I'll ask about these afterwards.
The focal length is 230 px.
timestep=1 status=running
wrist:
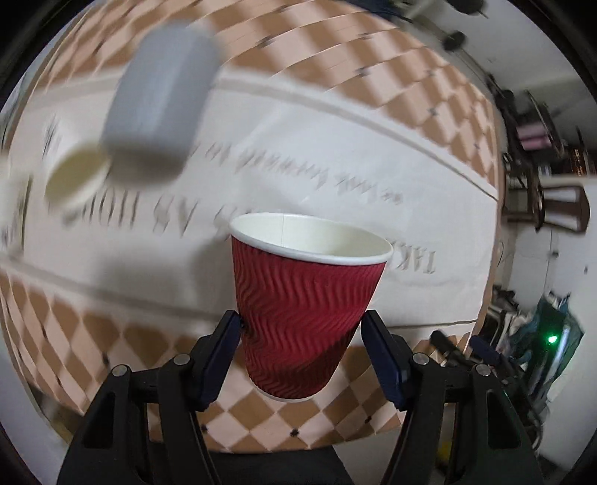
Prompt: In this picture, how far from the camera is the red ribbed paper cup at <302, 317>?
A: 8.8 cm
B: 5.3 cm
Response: A: 8.8 cm

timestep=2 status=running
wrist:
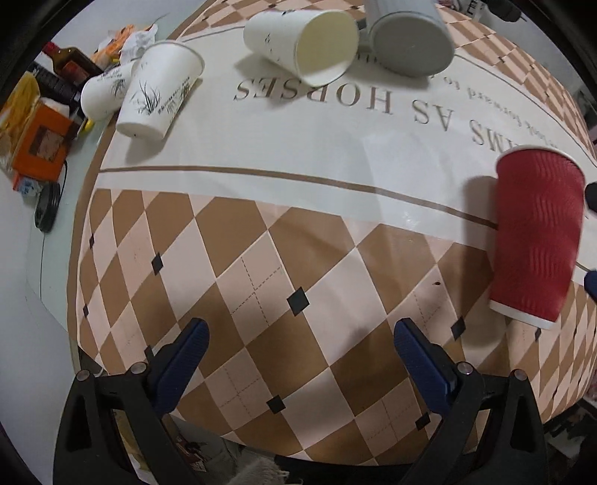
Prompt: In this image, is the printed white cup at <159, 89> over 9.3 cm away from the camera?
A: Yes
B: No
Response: A: Yes

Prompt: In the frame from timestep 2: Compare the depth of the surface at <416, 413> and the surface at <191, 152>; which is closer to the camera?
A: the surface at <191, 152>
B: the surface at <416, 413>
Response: B: the surface at <416, 413>

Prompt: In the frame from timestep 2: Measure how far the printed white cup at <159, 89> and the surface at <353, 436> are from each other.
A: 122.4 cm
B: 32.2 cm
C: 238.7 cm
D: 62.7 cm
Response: B: 32.2 cm

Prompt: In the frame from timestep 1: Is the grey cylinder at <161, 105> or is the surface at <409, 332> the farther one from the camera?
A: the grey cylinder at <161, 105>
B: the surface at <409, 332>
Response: B: the surface at <409, 332>

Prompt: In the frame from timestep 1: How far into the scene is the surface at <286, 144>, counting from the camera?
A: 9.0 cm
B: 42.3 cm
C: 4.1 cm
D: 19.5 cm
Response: D: 19.5 cm

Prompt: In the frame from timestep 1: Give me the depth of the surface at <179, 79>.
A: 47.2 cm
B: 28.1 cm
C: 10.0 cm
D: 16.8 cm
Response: C: 10.0 cm

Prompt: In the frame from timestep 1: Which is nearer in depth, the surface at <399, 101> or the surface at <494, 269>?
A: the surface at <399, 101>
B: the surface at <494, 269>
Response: A: the surface at <399, 101>

